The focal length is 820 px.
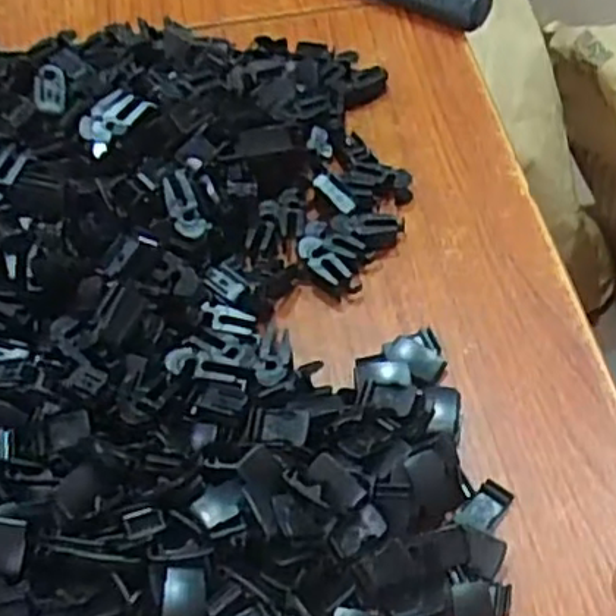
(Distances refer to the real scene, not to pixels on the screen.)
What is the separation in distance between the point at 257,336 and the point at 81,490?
0.276 ft

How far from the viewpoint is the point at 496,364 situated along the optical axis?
0.30 meters

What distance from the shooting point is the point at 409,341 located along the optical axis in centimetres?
30.6

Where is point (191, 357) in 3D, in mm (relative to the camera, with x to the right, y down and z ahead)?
(-41, 18, 299)

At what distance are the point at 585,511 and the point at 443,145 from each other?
0.604ft

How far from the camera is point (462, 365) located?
301 mm

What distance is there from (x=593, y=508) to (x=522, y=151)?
2.086 ft

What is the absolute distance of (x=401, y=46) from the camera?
16.72 inches

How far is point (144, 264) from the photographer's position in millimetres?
307

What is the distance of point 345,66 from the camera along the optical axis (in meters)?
0.40

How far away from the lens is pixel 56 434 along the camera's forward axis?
276mm

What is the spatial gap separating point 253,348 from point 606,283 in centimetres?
81.9

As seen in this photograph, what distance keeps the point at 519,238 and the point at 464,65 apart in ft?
0.38

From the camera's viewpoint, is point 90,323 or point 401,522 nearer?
point 401,522

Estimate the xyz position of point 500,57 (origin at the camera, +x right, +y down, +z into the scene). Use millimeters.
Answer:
(199, -255, 852)

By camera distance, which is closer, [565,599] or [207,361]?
[565,599]

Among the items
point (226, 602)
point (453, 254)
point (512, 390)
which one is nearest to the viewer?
point (226, 602)

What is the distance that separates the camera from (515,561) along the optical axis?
0.827 feet

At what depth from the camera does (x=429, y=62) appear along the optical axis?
416 millimetres

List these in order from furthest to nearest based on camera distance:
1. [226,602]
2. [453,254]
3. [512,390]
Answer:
[453,254] → [512,390] → [226,602]

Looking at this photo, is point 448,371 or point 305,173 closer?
point 448,371

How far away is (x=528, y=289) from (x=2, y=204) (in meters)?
0.20

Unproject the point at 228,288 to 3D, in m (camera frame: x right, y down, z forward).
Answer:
(-0.030, -0.007, 0.324)
